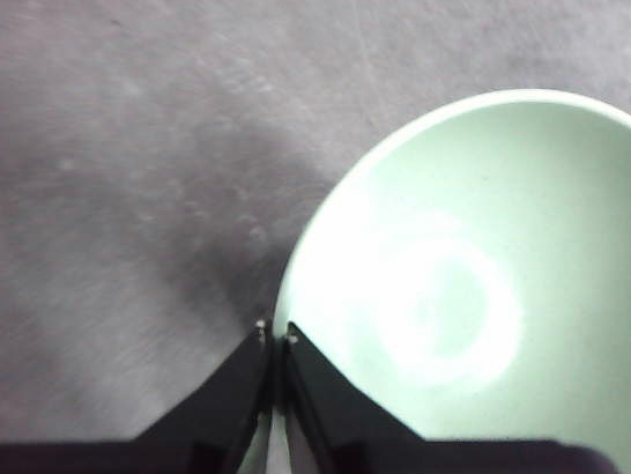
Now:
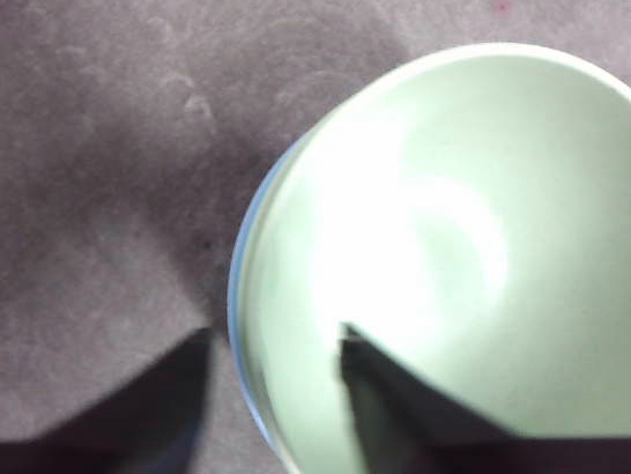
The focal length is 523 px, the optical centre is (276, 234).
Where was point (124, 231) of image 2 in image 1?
[217, 301]
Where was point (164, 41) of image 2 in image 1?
[241, 195]
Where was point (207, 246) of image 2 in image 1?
[265, 311]
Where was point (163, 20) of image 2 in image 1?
[240, 184]
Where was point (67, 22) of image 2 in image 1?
[189, 186]
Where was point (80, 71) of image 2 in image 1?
[195, 212]
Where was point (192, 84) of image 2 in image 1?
[256, 219]
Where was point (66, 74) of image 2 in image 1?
[188, 214]
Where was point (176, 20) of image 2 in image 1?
[247, 184]
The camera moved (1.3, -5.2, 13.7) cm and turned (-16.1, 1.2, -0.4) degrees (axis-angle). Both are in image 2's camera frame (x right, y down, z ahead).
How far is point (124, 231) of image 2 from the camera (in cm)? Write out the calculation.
Match in image 1: (217, 301)
Lens distortion: small
Without the rotation = (217, 301) rotated by (16.1, -1.2, 0.4) degrees = (206, 153)
Parallax in x = 206 - 124 = 82 px
Pixels from centre = 206 - 276 = -70 px
Depth = (focal length · move right - pixels from centre · move ahead) / parallax = (523 · 1.3 - (-70) · 13.7) / 82 = (679.9 - (-959)) / 82 = 1638.9 / 82 = 20.0 cm
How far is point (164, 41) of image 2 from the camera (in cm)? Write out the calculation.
Match in image 1: (241, 195)
Lens distortion: small
Without the rotation = (241, 195) rotated by (16.1, -1.2, 0.4) degrees = (228, 39)
Parallax in x = 228 - 164 = 64 px
Pixels from centre = 228 - 276 = -48 px
Depth = (focal length · move right - pixels from centre · move ahead) / parallax = (523 · 1.3 - (-48) · 13.7) / 64 = (679.9 - (-657.6)) / 64 = 1337.5 / 64 = 20.9 cm
